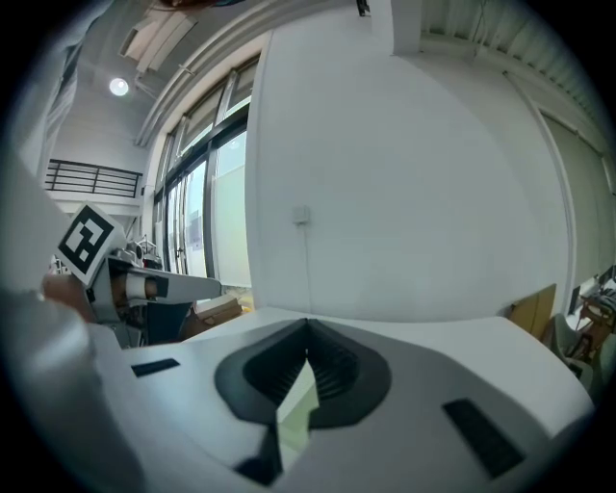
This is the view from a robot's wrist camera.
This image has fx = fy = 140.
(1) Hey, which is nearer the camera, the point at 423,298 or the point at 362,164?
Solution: The point at 423,298.
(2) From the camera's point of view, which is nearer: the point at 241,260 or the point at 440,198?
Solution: The point at 440,198.
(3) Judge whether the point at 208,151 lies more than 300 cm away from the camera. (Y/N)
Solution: N.
